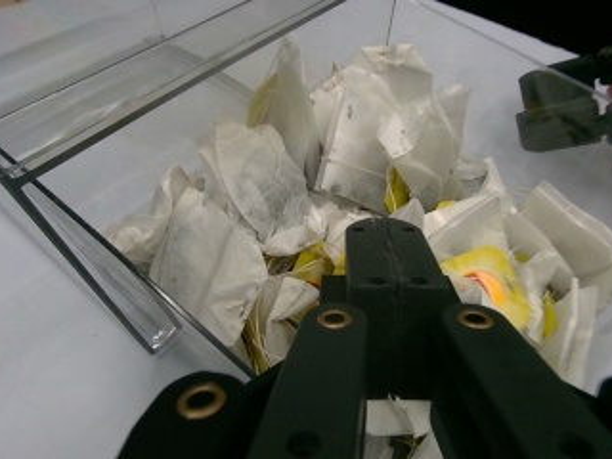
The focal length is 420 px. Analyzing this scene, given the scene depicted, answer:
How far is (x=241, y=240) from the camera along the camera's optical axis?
13.2 centimetres

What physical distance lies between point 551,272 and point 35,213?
16.2cm

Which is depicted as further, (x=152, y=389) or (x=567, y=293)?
(x=152, y=389)

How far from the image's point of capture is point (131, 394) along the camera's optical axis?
17.4 cm

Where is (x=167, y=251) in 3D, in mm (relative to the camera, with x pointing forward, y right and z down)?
(150, -48, 8)

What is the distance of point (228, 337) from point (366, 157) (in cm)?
8.0

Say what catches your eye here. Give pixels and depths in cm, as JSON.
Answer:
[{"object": "tea bags", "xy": [354, 144], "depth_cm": 15.4}]

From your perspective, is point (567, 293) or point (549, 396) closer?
point (549, 396)

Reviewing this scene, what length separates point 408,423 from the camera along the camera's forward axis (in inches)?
4.00

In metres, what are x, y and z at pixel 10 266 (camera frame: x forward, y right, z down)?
(0.207, -0.139, 0.018)

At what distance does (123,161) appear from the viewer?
0.243 meters

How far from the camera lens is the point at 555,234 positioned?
151mm

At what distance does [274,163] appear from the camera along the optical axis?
0.156 meters

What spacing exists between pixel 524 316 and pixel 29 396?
0.630ft

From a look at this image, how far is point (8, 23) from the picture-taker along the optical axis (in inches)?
12.51

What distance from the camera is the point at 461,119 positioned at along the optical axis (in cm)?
13.9

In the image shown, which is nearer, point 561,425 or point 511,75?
point 561,425

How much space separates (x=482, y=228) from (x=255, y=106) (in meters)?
0.095
